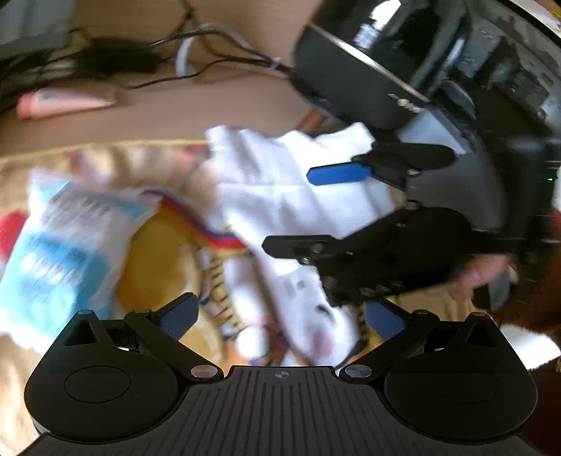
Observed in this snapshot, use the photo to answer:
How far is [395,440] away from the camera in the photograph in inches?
1.40

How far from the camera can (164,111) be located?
0.256 metres

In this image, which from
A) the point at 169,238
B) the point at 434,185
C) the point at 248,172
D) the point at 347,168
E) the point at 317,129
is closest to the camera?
the point at 434,185

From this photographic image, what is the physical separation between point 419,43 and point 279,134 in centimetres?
21.7

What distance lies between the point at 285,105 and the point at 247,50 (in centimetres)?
10.8

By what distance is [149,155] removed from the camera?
0.212 m

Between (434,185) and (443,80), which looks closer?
(434,185)

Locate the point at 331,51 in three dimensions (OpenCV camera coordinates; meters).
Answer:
(0.057, -0.201, 0.241)

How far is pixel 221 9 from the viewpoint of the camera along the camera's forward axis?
0.928ft

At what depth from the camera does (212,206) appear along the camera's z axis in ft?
0.699

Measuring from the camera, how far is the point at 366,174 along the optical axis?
0.687ft

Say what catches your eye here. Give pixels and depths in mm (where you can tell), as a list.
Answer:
- blue-and-white plastic packet [59,253]: 96 mm
- pink tube [63,103]
- tan desk [210,104]: 299 mm

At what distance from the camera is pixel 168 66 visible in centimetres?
31.4

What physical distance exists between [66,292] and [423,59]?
1.253 feet

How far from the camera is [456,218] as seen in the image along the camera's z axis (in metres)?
0.117

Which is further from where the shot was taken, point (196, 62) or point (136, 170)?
point (196, 62)

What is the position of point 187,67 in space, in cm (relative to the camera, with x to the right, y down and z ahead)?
(-14.3, -25.2, 32.8)

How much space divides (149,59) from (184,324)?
1.155 feet
